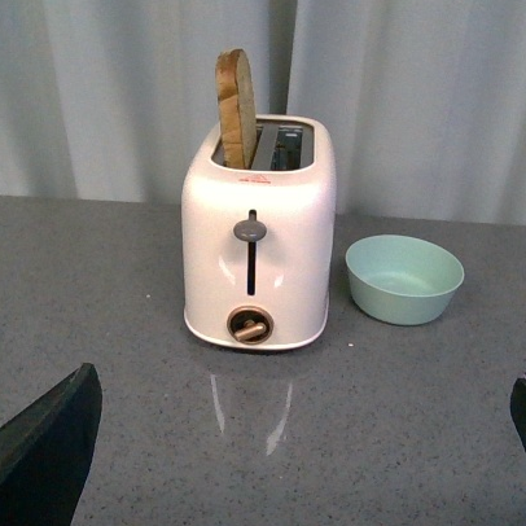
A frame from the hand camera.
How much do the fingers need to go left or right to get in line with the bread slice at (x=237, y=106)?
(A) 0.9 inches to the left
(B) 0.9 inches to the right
(A) 0.9 inches to the left

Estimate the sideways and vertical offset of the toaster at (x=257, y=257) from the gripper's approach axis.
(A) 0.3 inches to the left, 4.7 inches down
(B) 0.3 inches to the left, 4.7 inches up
(A) 0.3 inches to the left, 4.7 inches down

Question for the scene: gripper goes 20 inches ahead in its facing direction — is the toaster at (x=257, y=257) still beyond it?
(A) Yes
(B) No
(B) No

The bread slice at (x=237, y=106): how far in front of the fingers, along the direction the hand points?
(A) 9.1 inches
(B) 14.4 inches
(B) 14.4 inches

